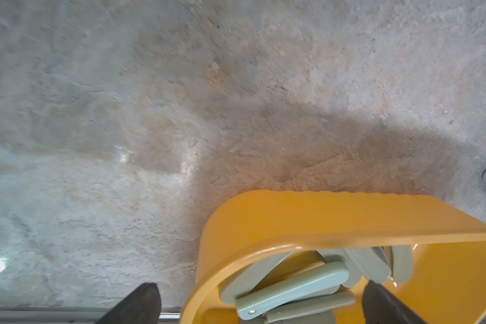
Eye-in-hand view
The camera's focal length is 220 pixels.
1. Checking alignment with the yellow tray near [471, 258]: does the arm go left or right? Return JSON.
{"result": "right"}
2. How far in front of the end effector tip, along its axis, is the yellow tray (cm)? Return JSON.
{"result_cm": 7.6}
